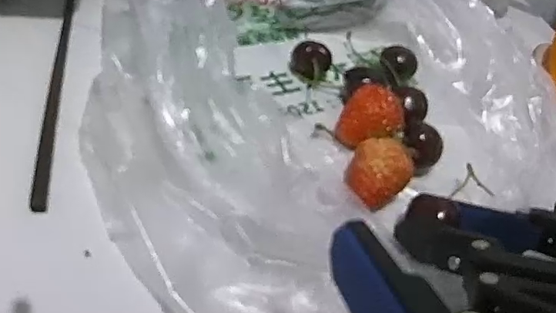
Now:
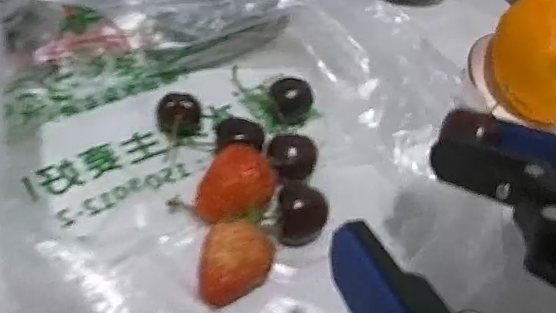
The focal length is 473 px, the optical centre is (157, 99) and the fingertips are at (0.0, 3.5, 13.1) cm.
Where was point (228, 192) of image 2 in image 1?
[369, 119]
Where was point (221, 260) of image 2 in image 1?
[376, 167]
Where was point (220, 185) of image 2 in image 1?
[363, 113]
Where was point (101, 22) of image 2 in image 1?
out of view
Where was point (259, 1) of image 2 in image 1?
out of view
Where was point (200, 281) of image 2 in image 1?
[352, 188]
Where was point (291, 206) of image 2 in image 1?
[417, 138]
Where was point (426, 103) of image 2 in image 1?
[507, 79]
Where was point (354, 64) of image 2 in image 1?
[449, 43]
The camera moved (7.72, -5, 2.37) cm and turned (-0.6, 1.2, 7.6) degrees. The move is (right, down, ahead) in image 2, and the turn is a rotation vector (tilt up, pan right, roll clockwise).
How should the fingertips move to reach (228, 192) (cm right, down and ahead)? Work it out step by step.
Same point in image 1: (369, 119)
Lens distortion: too large to triangulate
Depth ≈ 21.4 cm
Right of the camera = (x - centre x) × depth / focal length = (228 - 157) × 21.4 / 473 = 3.2 cm
Down from the camera = (y - centre y) × depth / focal length = (192 - 99) × 21.4 / 473 = 4.2 cm
Offset = (right, down, depth) - fingertips = (3.2, 4.2, 21.4) - (0.0, 3.5, 13.1) = (3.2, 0.7, 8.3) cm
Between the fingers? no
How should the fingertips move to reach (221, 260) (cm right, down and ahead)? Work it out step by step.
Same point in image 1: (376, 167)
Lens distortion: too large to triangulate
Depth ≈ 18.6 cm
Right of the camera ≈ 2.6 cm
Down from the camera ≈ 6.6 cm
Offset = (right, down, depth) - fingertips = (2.6, 6.6, 18.6) - (0.0, 3.5, 13.1) = (2.6, 3.1, 5.5) cm
Between the fingers? no
